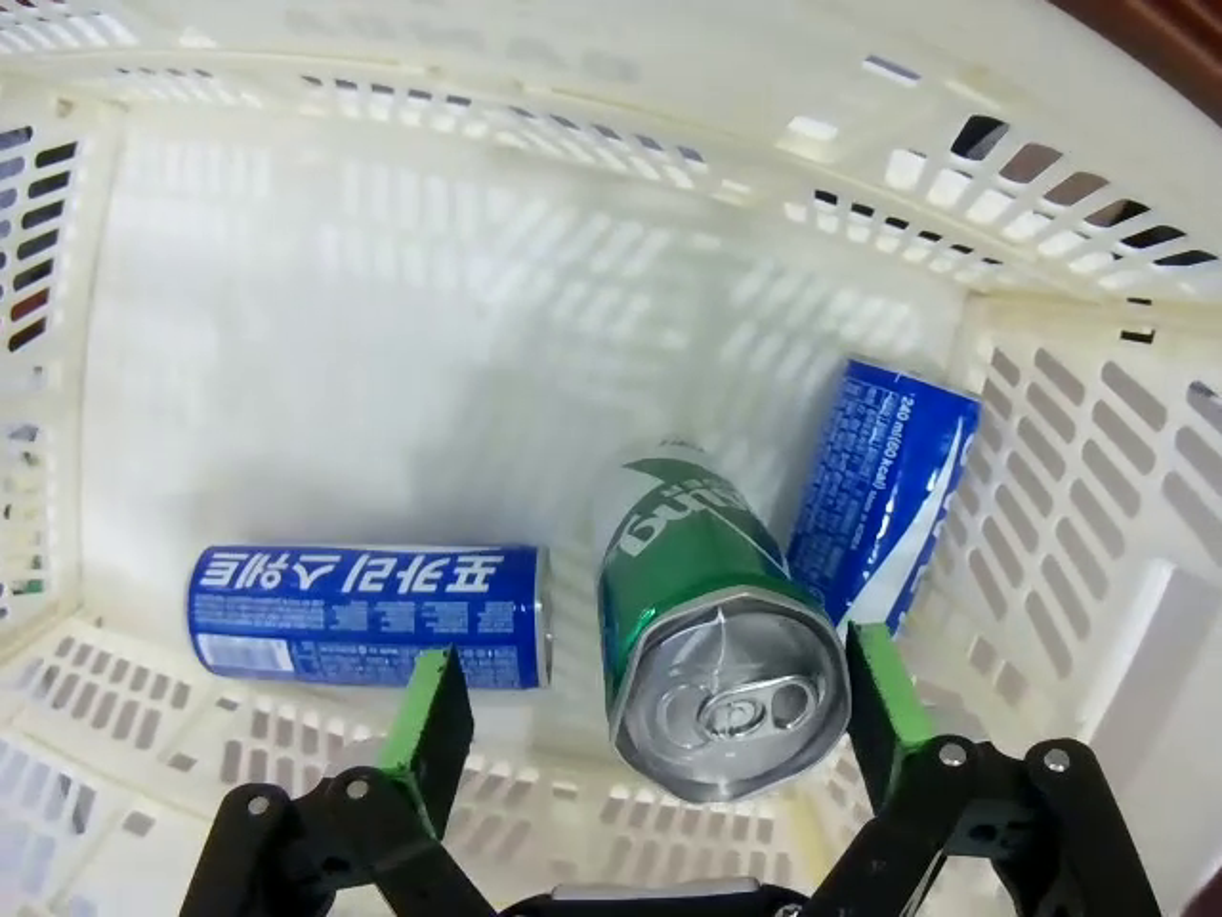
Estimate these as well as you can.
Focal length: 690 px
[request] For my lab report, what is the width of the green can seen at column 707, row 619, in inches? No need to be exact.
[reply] About 2 in across.
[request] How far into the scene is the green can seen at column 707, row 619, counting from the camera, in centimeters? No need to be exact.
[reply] About 13 cm from the camera.
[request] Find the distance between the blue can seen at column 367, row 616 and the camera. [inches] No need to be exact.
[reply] Roughly 9 in from the viewpoint.
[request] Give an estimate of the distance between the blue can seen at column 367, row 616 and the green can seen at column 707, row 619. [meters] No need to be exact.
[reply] Estimated: 0.13 m.
